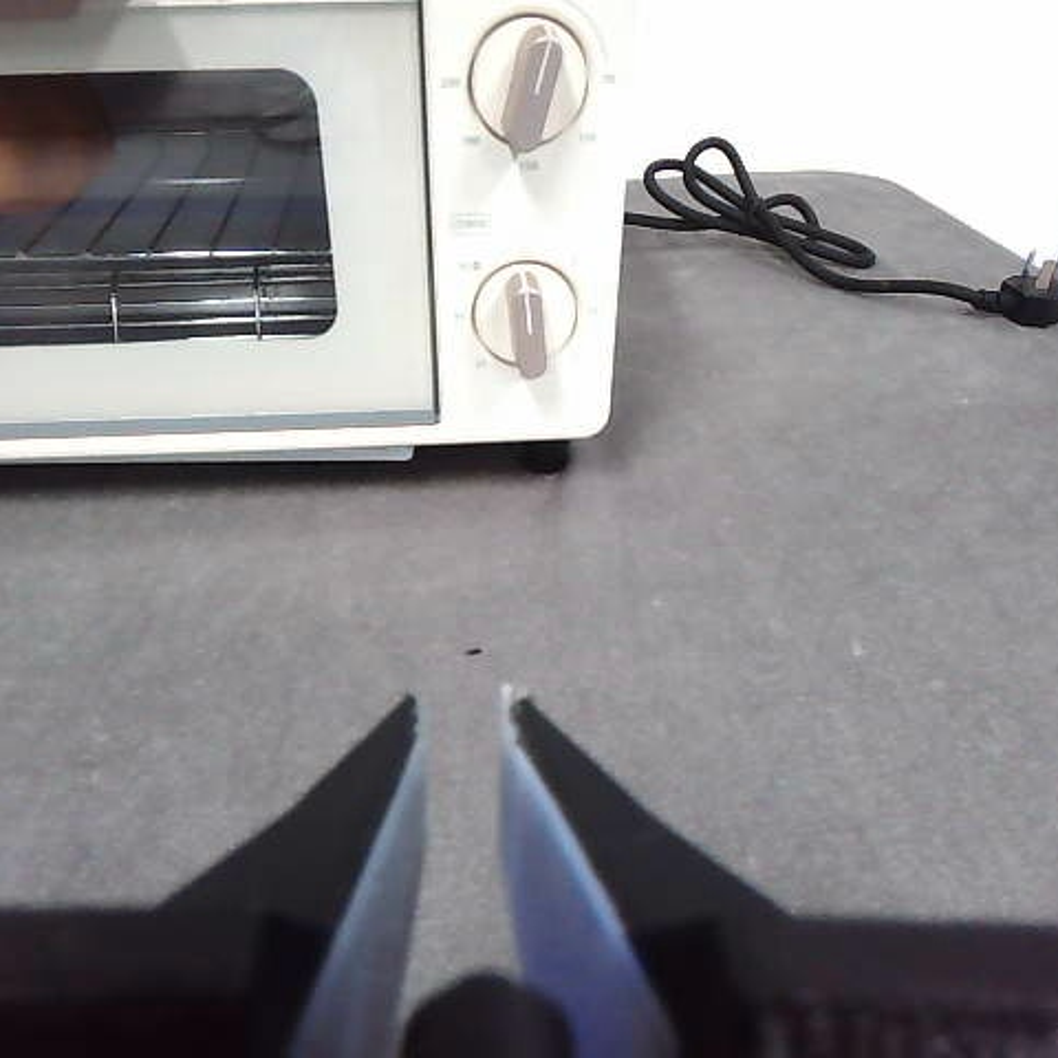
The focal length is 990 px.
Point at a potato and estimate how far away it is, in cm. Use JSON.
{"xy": [7, 137], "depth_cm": 31.4}
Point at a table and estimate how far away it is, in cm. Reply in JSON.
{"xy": [810, 574], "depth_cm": 35.5}
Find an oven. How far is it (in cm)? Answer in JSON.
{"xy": [380, 243], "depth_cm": 33.8}
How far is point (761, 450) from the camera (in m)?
0.43
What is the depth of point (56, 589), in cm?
34.5
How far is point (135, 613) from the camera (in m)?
0.33
